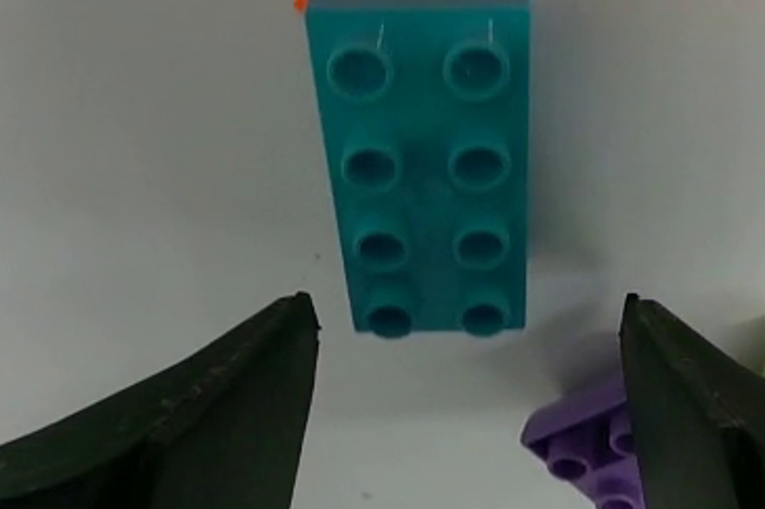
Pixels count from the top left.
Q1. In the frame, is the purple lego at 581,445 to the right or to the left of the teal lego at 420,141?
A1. right

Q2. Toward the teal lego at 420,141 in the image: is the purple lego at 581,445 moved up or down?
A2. up

